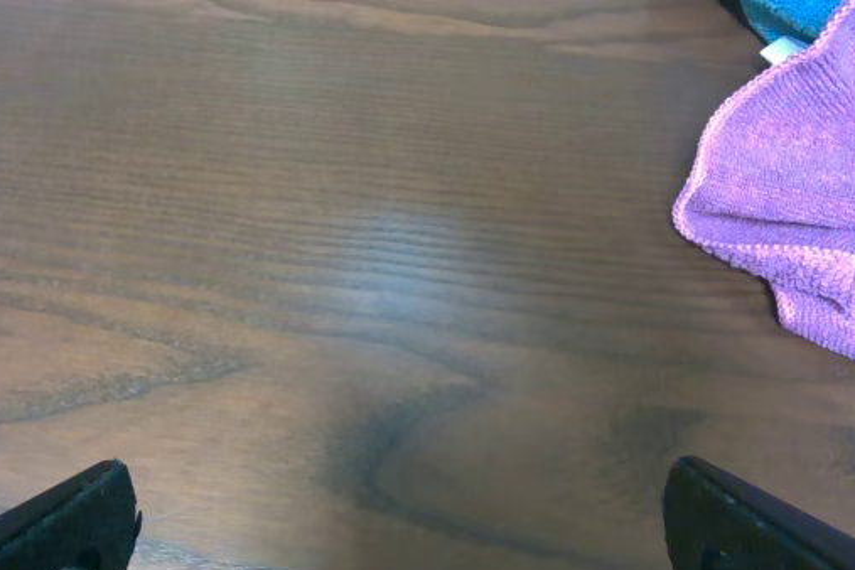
What is the distance that the fingertips are from the purple cloth @ <806, 203> (inches)? Roughly is fine. Answer in a sentence. From the end effector fingertips to the purple cloth @ <806, 203> it is 8 inches.
